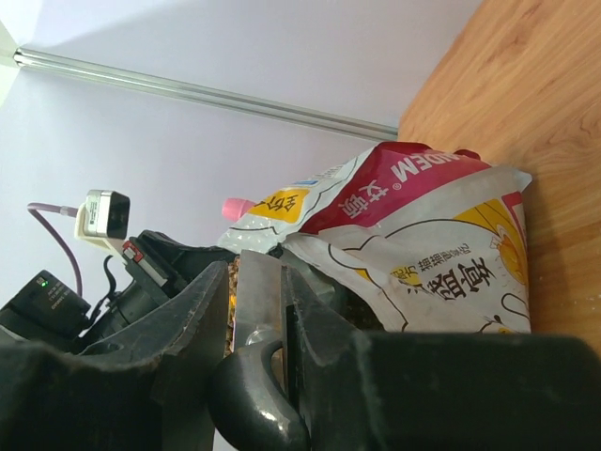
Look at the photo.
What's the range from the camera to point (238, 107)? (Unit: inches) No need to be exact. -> approximately 38 inches
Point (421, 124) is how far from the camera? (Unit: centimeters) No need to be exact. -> approximately 81 centimeters
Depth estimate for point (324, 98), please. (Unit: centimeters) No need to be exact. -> approximately 93 centimeters
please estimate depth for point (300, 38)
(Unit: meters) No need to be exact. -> approximately 0.78 meters
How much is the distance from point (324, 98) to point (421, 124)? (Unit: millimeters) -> approximately 238 millimeters
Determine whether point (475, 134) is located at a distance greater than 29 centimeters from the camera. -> yes
